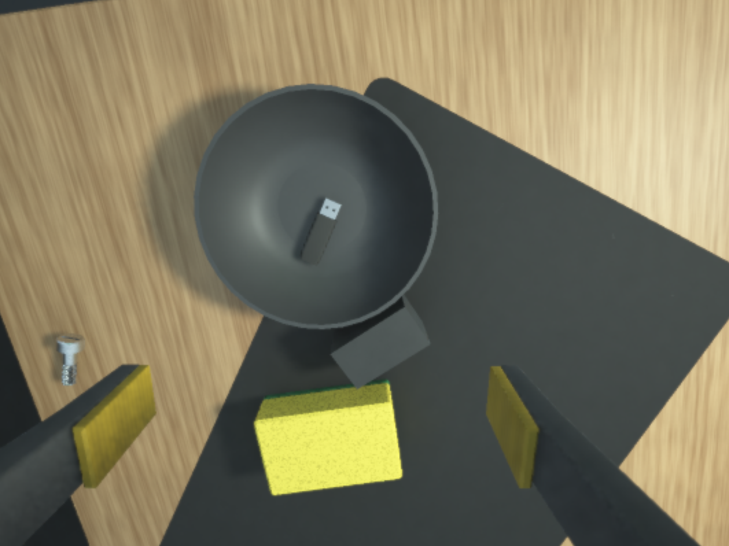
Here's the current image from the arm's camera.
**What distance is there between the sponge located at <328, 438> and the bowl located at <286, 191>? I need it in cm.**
18.7

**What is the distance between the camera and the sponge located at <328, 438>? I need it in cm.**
34.5

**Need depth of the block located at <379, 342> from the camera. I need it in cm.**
32.0

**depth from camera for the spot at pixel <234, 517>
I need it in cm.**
41.0

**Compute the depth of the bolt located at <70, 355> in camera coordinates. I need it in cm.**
35.6

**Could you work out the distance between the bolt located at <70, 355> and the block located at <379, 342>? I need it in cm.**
24.0

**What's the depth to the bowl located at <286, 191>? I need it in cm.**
33.5

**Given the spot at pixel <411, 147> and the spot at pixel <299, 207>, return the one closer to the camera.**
spot at pixel <411, 147>

